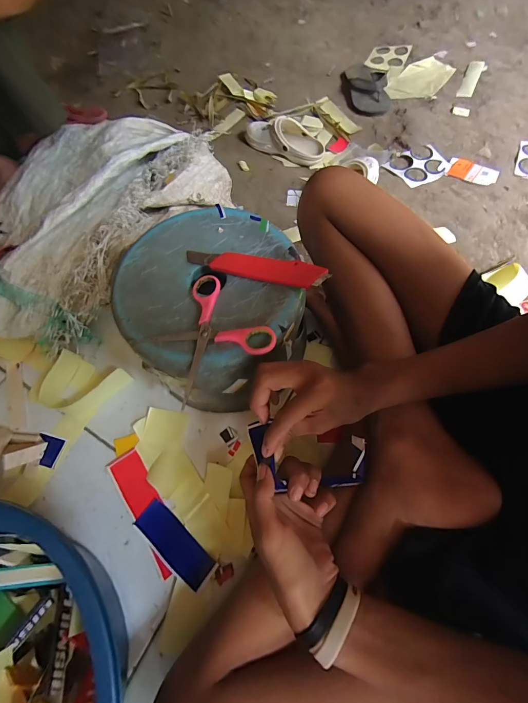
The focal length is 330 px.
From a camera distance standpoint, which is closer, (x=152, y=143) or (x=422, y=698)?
(x=422, y=698)

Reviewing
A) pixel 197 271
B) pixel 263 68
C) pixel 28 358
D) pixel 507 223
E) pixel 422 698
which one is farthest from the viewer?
pixel 263 68

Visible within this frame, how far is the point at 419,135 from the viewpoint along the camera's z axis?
2.696 feet

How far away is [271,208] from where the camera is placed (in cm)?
77.8

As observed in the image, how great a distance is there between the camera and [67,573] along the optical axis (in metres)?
0.32

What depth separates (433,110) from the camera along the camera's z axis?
2.851 feet

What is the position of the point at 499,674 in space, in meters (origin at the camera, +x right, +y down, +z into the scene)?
(0.181, 0.244, 0.265)

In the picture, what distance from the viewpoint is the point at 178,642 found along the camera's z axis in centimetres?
39.5

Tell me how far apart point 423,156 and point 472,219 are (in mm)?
248

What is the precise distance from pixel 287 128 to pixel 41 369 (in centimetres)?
85.4

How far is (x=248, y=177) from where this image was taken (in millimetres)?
831

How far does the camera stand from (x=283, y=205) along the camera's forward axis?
0.78m

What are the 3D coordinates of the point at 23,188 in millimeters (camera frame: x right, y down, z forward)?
(-416, -288, 563)

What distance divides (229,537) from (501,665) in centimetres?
27.4

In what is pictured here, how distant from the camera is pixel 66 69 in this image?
1.11 metres

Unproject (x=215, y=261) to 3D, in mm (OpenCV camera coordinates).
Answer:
(-57, -109, 383)

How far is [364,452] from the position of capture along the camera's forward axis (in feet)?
1.22

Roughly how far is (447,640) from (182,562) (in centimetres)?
28.4

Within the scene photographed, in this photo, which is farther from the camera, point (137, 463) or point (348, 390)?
point (137, 463)

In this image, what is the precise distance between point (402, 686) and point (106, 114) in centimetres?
140.2

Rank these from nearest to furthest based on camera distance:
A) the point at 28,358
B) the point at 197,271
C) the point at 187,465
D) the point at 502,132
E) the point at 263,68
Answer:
the point at 197,271, the point at 187,465, the point at 28,358, the point at 502,132, the point at 263,68

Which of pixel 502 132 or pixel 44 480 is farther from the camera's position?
pixel 502 132

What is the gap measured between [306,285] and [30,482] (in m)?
0.45
